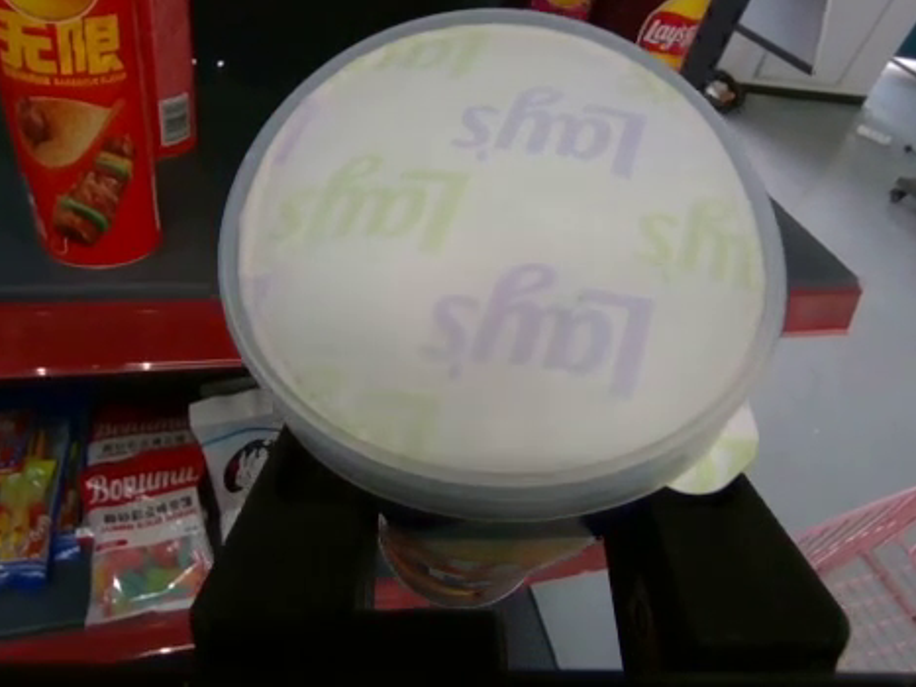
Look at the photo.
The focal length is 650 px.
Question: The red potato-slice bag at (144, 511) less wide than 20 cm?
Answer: Yes.

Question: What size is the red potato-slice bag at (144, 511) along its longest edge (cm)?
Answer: Approx. 16.1 cm.

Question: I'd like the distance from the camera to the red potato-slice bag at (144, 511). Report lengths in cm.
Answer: Approx. 68.0 cm.

